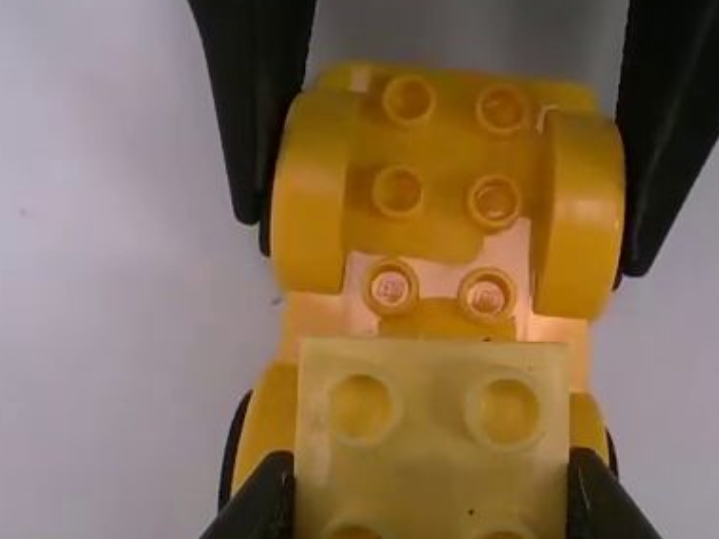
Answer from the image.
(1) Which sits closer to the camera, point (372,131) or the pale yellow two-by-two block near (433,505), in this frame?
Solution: The pale yellow two-by-two block near (433,505).
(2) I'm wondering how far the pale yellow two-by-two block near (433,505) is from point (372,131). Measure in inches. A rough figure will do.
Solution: About 2 inches.
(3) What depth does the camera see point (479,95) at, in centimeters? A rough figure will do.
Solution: About 12 centimeters.
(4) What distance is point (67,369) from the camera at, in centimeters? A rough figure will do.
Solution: About 15 centimeters.
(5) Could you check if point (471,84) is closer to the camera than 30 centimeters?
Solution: Yes.
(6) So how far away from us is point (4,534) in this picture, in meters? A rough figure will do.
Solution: About 0.14 meters.
